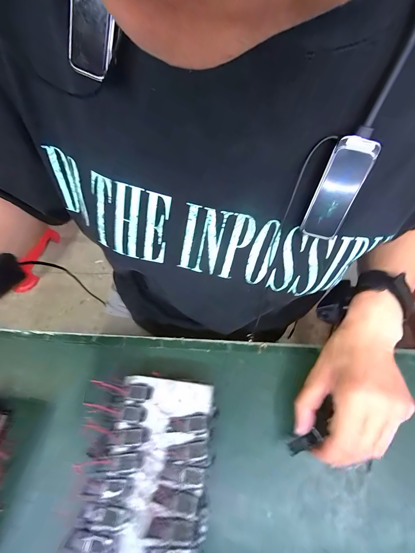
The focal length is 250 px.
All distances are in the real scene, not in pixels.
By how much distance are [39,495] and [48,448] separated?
0.039 m

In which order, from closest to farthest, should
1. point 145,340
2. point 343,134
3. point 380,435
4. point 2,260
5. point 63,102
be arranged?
point 343,134, point 63,102, point 380,435, point 2,260, point 145,340

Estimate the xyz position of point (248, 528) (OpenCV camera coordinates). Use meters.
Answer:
(0.038, 0.236, 0.235)

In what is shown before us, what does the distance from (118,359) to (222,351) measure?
5.15 inches

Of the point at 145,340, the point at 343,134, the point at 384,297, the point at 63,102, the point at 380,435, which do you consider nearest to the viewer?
the point at 343,134

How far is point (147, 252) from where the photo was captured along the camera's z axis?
0.713 ft

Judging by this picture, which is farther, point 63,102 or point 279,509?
point 279,509

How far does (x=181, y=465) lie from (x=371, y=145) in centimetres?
27.2

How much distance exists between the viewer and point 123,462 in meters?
0.214

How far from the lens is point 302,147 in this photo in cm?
16.0

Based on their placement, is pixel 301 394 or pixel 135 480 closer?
pixel 135 480

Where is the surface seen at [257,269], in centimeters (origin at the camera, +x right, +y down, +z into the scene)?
(4.3, -0.6, 21.7)

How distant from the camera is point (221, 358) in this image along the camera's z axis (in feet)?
1.015

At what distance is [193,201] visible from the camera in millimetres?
188

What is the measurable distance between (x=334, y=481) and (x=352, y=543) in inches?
1.85

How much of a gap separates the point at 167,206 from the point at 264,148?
0.262ft

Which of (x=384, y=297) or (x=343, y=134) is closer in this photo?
(x=343, y=134)

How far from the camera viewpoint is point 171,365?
12.18 inches

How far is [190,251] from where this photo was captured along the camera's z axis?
0.214 m

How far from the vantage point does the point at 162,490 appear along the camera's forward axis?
0.669 ft

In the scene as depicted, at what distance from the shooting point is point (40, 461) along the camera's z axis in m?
0.267

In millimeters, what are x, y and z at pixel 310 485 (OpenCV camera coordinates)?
(101, 205, 247)

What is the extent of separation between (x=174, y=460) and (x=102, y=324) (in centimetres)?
95.4
